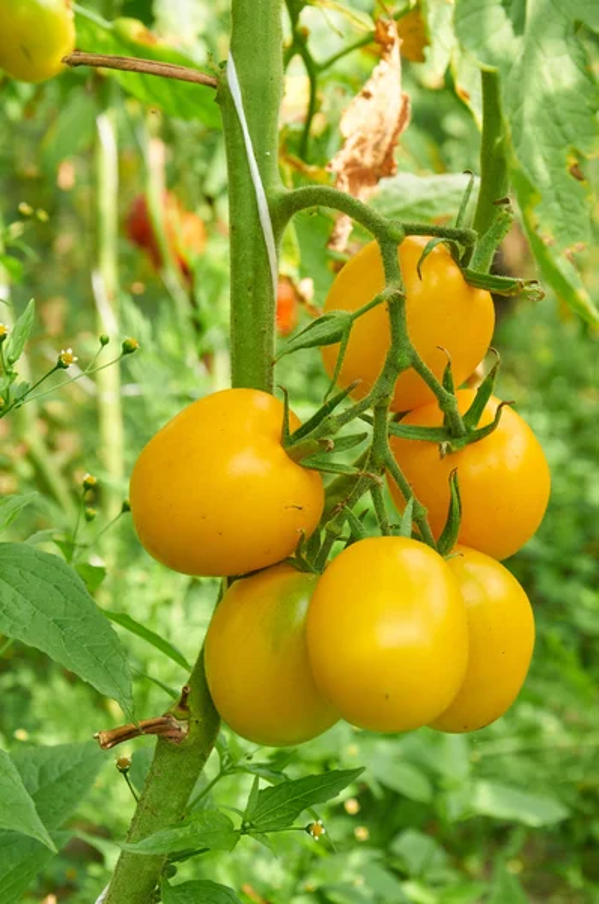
What is the longest measurement of the branch at (x=139, y=67) (inches)?
It's 2.2 inches long.
What is the longest measurement of the dried brown leaf at (x=370, y=130) (inches)?
It's 3.9 inches long.
Estimate the cluster of yellow tomatoes's real width, not how big it looks in the image. (in inches)
I'd put it at 5.4 inches.
Tell me if the ripe tomato at (x=389, y=635) is wider than 1 inch.
yes
Figure out whether the dried brown leaf at (x=370, y=130) or the cluster of yellow tomatoes is nearer the camera.
Looks like the cluster of yellow tomatoes.
Could you tell me the width of the branch at (x=139, y=67) (inches)?
It measures about 0.2 inches.
How broad is the tomato stem at (x=491, y=166) (inches)?
0.4 inches
